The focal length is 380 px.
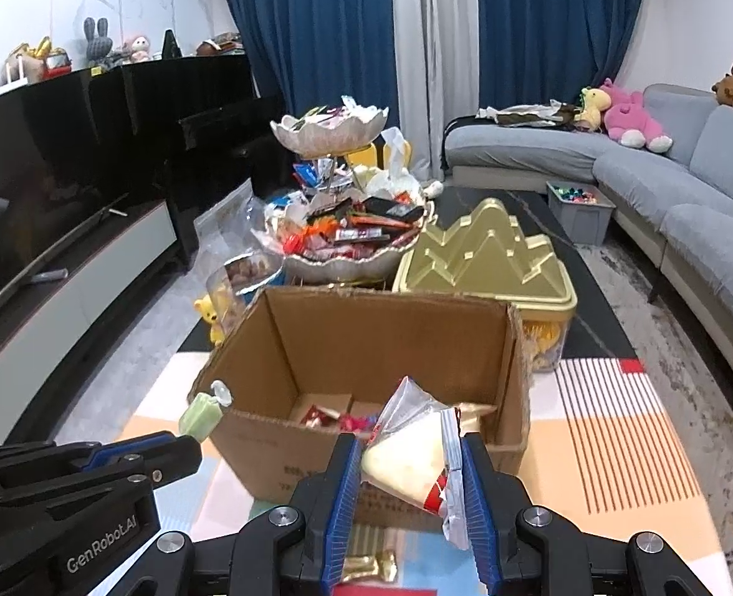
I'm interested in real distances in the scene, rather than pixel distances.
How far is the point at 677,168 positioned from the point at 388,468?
6.879 ft

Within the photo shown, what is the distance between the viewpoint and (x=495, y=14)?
193.9 centimetres

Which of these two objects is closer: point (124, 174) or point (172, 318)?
point (172, 318)

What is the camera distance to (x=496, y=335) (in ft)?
1.054

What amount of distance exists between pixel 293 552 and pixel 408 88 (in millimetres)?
2655

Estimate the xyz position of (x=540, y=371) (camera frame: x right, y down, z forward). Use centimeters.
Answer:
(21.3, 8.8, 43.0)

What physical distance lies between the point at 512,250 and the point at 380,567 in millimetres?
335

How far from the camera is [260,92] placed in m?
2.475

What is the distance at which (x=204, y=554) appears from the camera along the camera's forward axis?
0.062 m

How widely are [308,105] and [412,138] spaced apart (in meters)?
0.757

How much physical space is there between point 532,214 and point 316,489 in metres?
0.914

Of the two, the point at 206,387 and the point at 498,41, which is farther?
the point at 498,41

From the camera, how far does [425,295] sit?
1.060 feet

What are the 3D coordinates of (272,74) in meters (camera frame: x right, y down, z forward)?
(-0.708, -1.617, 2.383)

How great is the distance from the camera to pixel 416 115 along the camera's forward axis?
7.734 ft

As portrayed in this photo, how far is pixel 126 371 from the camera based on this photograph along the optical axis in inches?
46.93

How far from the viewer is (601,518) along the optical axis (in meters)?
0.260

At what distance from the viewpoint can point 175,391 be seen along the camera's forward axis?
0.480 m

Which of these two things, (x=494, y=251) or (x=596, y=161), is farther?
(x=596, y=161)

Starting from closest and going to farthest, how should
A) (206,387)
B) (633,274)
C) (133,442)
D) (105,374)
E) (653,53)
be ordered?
1. (133,442)
2. (206,387)
3. (105,374)
4. (633,274)
5. (653,53)

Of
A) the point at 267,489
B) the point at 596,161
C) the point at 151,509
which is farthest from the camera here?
the point at 596,161

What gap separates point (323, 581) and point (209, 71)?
2637 millimetres

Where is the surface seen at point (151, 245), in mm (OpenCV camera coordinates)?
(-952, -249, 1499)
